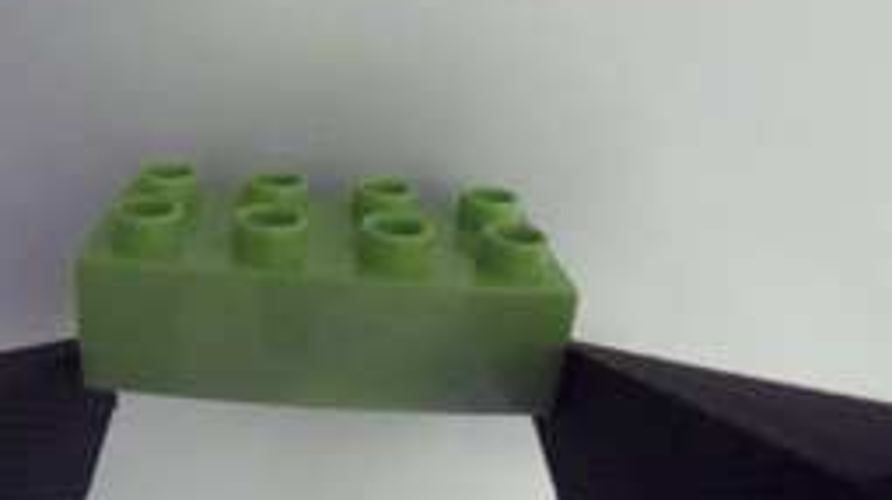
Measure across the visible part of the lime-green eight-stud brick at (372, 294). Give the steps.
Real size ≈ 6.8 cm
Opposite edges: (75, 272), (574, 310)
Apparent size = sqrt((574 - 75)^2 + (310 - 272)^2) = 500 px
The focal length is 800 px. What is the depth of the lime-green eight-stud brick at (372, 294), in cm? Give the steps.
Depth = focal length * real size / apparent size = 800 * 6.8 / 500 = 10.9 cm
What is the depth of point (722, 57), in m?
0.14
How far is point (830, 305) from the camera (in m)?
0.13
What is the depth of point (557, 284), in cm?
10.6
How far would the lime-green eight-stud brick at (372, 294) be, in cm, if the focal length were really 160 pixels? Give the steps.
Depth = focal length * real size / apparent size = 160 * 6.8 / 500 = 2.2 cm
